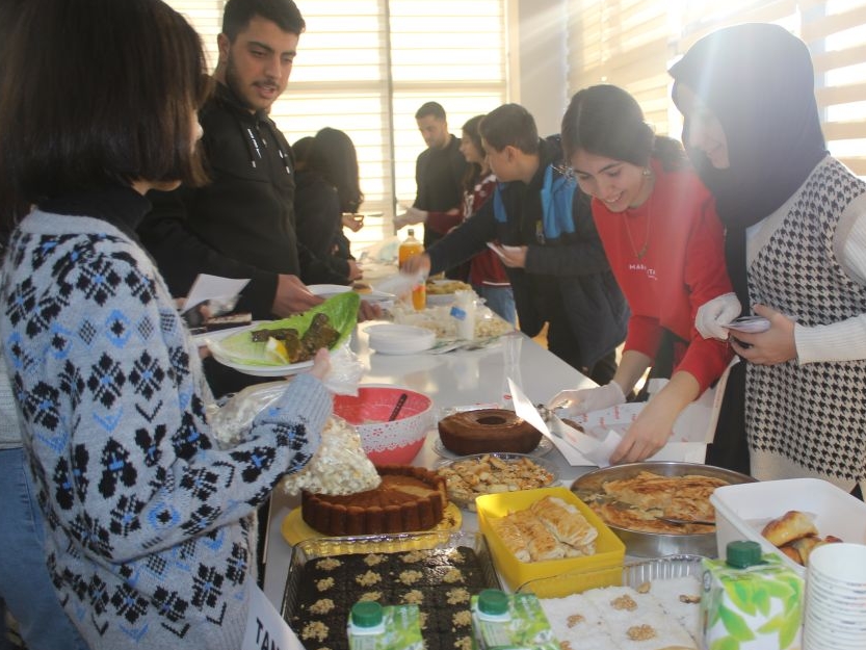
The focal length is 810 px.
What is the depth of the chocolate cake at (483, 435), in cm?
165.9
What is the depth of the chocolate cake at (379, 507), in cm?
130.7
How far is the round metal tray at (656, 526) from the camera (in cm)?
139.3
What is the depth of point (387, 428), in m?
1.665
